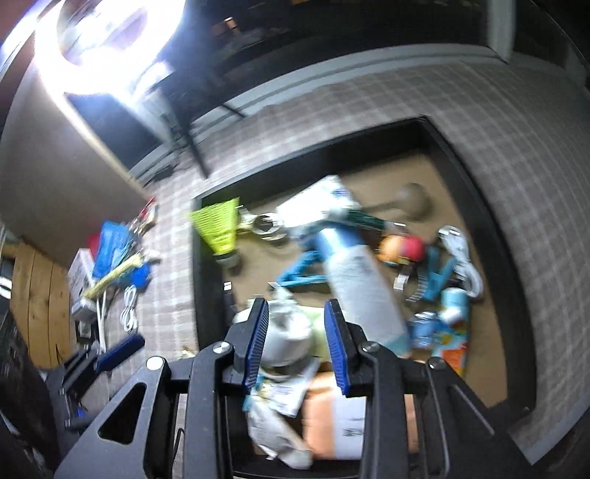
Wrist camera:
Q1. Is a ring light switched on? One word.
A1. Yes

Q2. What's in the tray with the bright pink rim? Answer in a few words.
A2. The tray's rim is black.

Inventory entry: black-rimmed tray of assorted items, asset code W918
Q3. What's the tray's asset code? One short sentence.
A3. The tray's asset code is W918.

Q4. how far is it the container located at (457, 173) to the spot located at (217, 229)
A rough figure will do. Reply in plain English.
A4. I'd say 28 cm.

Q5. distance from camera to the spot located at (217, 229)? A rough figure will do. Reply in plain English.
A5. About 27 cm.

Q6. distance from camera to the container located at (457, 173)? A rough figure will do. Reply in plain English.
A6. 18 cm or so.

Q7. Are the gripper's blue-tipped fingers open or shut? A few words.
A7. They are open.

